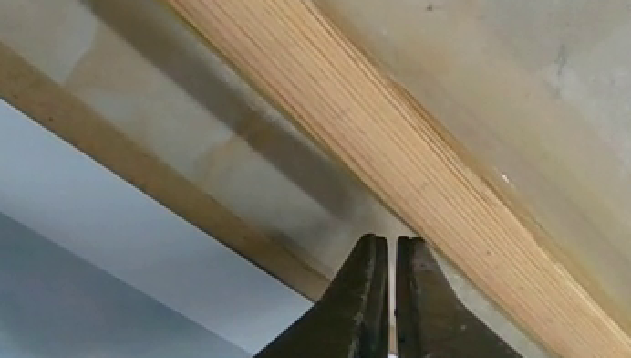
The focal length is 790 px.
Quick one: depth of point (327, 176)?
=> 15.1 centimetres
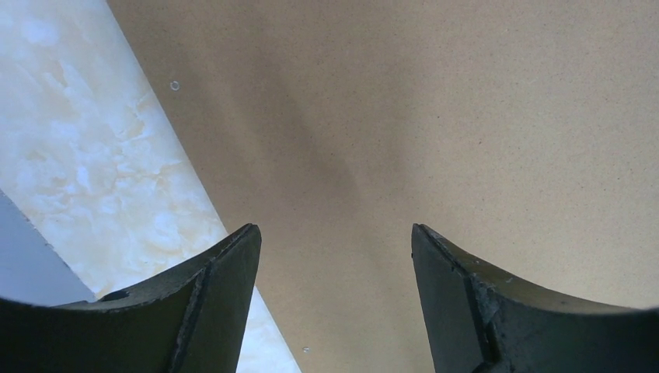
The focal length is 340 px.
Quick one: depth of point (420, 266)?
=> 12.9 centimetres
